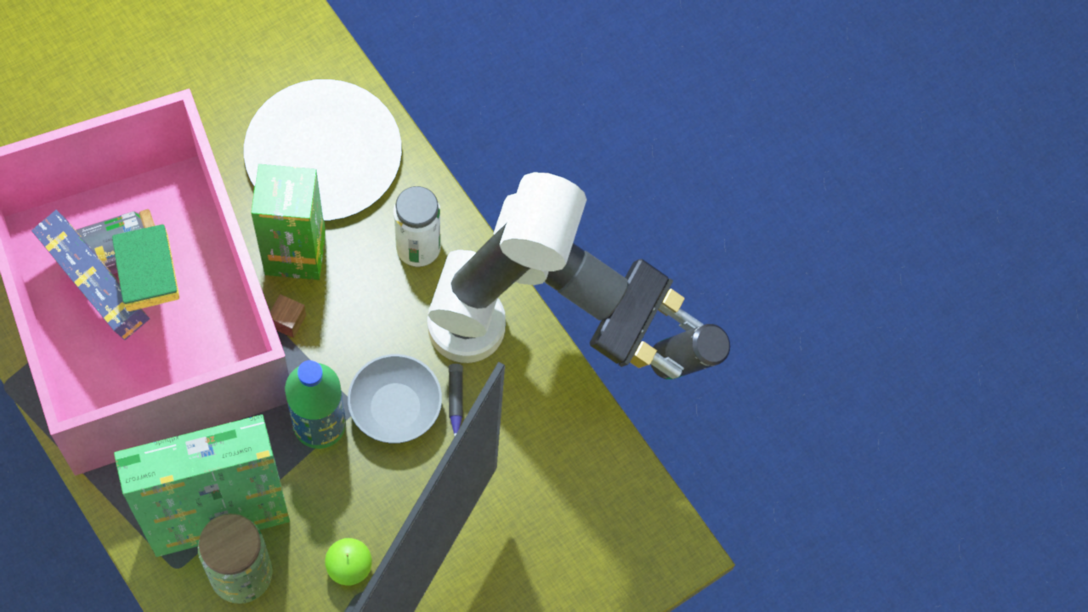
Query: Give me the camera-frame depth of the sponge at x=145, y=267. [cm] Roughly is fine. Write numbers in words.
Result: two hundred fifty-four centimetres
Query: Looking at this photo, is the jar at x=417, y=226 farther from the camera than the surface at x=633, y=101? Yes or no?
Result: no
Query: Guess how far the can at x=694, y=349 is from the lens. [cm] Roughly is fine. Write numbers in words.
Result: two hundred forty-seven centimetres
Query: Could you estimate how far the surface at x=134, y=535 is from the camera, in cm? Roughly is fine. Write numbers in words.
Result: two hundred fifty-seven centimetres
